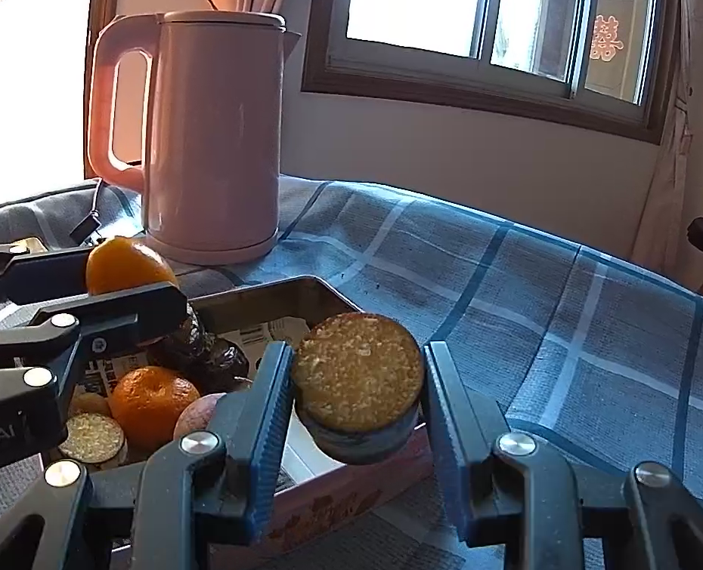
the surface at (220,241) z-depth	409mm
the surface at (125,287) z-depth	147mm
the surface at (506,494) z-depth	73mm
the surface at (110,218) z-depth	440mm
